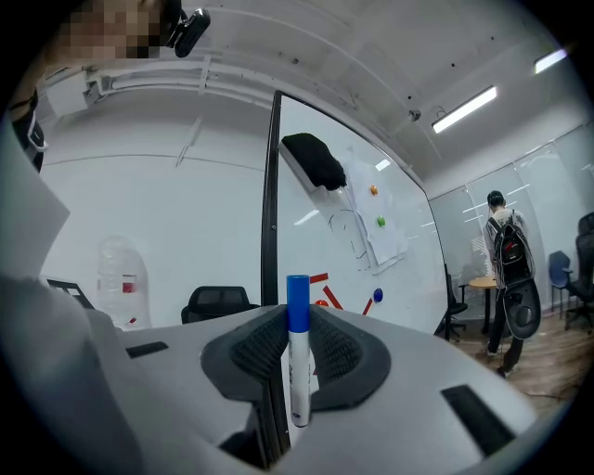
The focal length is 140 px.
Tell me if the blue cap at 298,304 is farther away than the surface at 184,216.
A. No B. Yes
A
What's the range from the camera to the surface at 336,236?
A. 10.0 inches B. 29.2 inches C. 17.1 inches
A
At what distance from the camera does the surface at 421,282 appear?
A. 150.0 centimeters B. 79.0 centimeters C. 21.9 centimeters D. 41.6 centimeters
D
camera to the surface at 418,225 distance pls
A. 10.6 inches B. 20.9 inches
B
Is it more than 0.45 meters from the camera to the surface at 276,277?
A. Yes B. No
B
